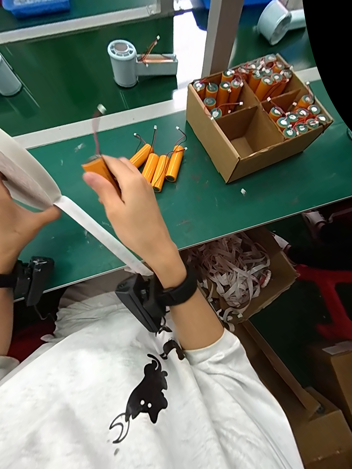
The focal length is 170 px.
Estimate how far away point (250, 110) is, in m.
0.306
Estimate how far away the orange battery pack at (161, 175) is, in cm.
33.9
